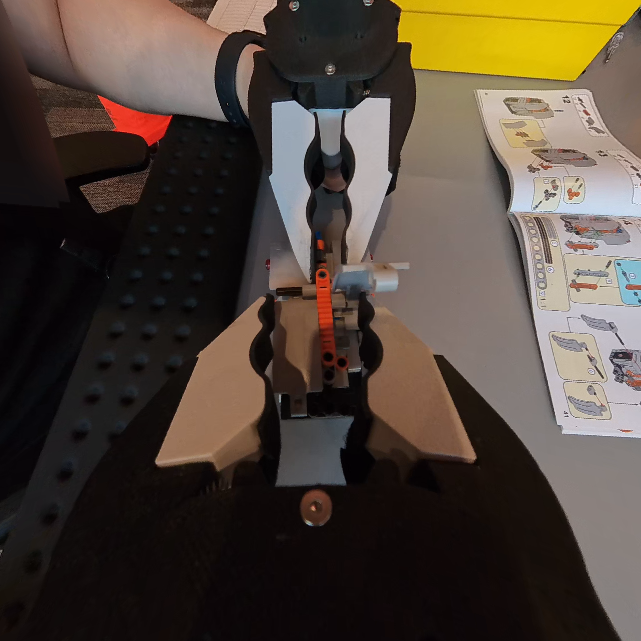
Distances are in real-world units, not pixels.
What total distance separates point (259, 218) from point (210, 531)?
0.244m

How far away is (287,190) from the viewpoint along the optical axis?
14.9 cm

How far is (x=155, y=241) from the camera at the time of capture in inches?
8.50

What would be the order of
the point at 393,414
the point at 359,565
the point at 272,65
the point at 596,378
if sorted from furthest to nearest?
the point at 596,378
the point at 272,65
the point at 393,414
the point at 359,565

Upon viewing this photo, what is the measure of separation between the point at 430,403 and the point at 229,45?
0.296m

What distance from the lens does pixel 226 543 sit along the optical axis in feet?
0.150

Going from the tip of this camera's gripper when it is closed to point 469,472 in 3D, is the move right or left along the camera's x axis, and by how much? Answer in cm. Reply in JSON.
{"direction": "right", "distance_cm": 3.5}

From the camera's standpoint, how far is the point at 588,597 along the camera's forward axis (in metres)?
0.043

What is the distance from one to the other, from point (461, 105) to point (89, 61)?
371 millimetres

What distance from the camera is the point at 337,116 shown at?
0.547 feet

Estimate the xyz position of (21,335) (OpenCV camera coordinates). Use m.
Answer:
(-0.199, 0.010, 0.179)

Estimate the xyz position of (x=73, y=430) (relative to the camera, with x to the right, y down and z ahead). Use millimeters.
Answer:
(-152, 67, 165)

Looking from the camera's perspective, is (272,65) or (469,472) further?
(272,65)

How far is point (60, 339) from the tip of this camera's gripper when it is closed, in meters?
0.198

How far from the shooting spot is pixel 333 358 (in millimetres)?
137

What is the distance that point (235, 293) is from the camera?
8.35 inches

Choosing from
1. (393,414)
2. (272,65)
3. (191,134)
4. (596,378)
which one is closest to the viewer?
(393,414)

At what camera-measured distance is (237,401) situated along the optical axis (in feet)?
0.249

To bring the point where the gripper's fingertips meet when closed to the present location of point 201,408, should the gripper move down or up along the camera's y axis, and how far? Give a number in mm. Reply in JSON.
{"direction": "down", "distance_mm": 37}

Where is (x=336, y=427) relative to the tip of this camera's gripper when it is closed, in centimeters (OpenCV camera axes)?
(1.3, 8.6, 3.1)

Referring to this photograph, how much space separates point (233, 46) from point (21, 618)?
1.252 feet

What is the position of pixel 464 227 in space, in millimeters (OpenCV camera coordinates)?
(131, -84, 243)

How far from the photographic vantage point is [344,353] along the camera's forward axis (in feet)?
0.498

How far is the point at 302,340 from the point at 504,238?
8.50 inches

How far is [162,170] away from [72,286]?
0.414ft

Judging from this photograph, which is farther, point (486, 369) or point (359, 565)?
point (486, 369)

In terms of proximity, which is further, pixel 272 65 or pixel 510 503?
pixel 272 65
